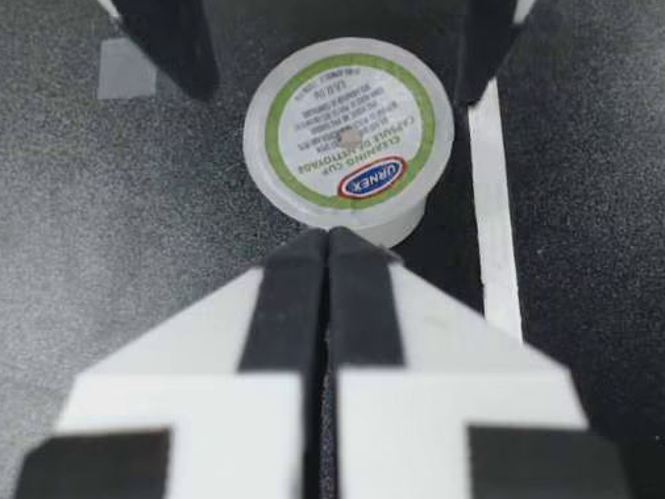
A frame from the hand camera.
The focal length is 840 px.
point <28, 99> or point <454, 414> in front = point <454, 414>
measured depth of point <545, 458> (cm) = 6.2
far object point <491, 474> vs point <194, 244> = point <194, 244>
